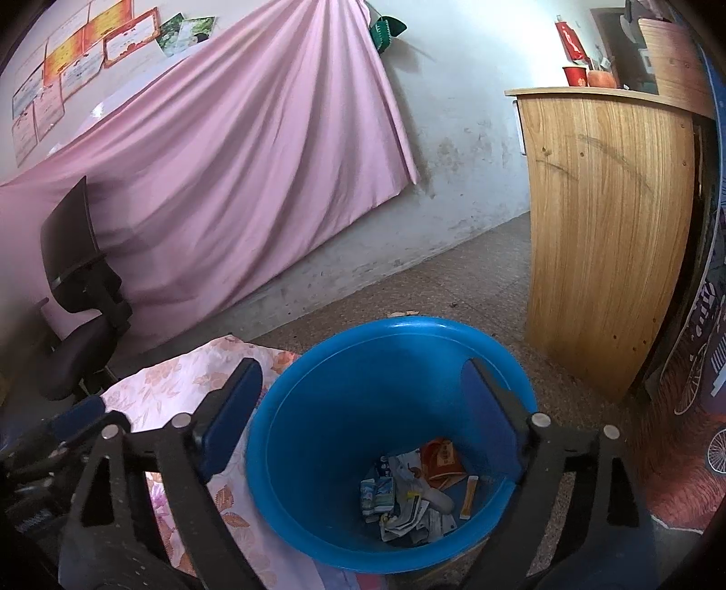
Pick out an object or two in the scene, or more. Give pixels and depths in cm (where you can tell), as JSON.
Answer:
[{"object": "black office chair", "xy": [77, 308]}, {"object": "wooden counter", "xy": [608, 236]}, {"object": "pink curtain", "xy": [227, 181], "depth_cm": 85.2}, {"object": "blue plastic bin", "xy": [317, 408], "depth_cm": 30.8}]

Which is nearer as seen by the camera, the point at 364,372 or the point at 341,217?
the point at 364,372

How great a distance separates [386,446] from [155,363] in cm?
119.6

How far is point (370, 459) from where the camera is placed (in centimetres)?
39.6

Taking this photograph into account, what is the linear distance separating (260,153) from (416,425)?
0.947 metres

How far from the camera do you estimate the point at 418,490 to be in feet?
1.097

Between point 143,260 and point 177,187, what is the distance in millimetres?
311

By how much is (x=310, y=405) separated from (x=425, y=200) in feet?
3.723

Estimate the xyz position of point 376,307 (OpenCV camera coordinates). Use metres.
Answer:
(0.074, 0.076, 1.154)

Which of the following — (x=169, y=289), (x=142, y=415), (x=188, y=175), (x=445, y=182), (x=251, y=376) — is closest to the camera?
(x=251, y=376)

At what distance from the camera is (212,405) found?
75 mm

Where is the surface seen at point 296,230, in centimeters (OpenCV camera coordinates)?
(-23.4, -21.9, 100.7)

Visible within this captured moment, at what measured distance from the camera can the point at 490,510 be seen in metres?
0.125

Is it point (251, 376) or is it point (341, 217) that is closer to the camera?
point (251, 376)

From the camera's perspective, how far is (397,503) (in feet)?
1.064

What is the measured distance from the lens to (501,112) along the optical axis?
114.7cm

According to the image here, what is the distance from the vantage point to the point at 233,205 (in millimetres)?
897

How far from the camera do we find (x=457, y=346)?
280 mm
